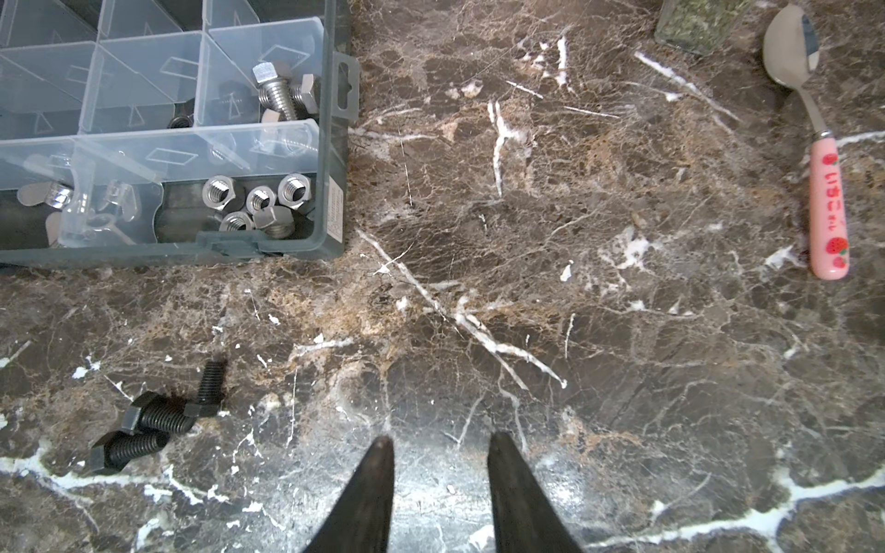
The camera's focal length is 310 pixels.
Q: in the gripper frame, how should the end effector translate to align with the nut @ <222, 191> in cm? Answer: The planar move that aligns the end effector with the nut @ <222, 191> is 16.2 cm to the left and 3.4 cm up.
How much should the claw move across and up or down to aim at the pink-handled spoon in cm? Answer: For the TCP to aim directly at the pink-handled spoon, the required in-plane correction is 24.2 cm to the right and 11.7 cm up.
which way to nudge the arm for the black screw @ <204, 408>, left or right Answer: From the hand's current position, the black screw @ <204, 408> is to the left.
